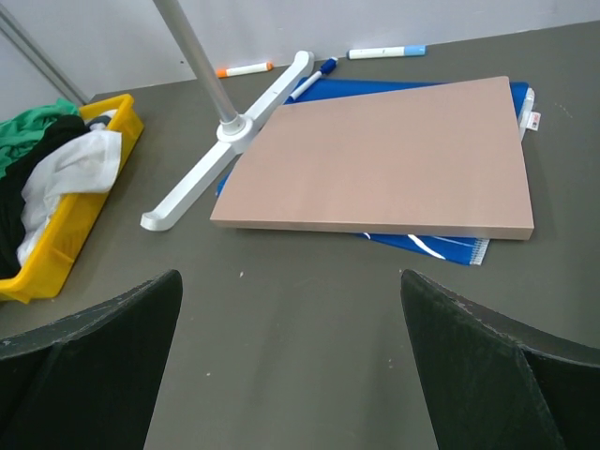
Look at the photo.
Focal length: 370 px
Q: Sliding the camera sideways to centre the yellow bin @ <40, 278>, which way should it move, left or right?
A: left
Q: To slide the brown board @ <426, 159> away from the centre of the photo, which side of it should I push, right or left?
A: left
